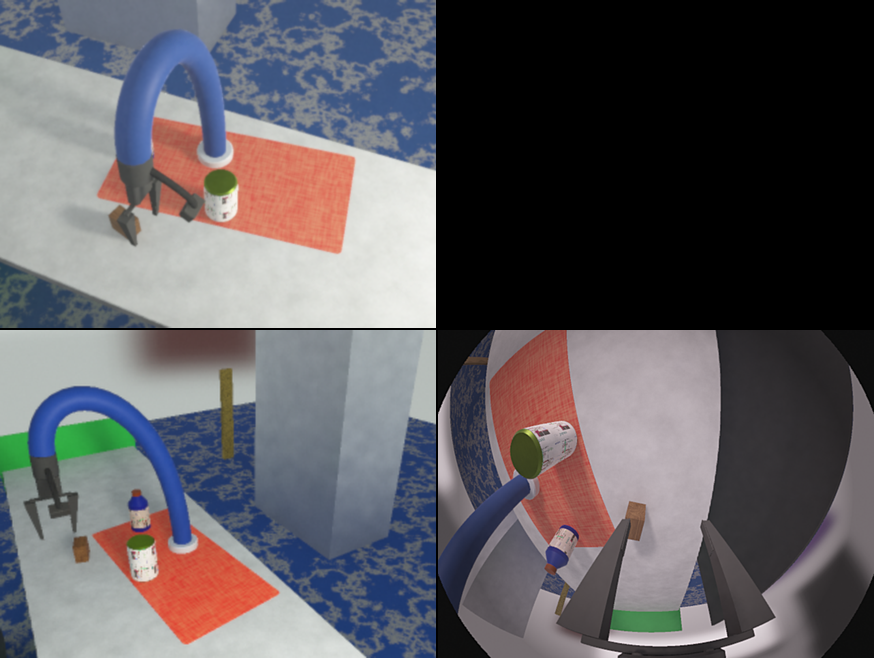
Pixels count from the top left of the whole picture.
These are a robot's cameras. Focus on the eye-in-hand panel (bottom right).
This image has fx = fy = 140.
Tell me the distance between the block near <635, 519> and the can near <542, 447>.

19.2 cm

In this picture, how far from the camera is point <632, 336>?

13.9 cm

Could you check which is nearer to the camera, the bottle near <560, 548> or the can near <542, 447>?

The can

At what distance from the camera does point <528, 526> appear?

34.8 cm

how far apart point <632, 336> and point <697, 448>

24.4 cm

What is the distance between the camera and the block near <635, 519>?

25.7 cm

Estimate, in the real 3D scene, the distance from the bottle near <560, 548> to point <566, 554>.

1.9 cm

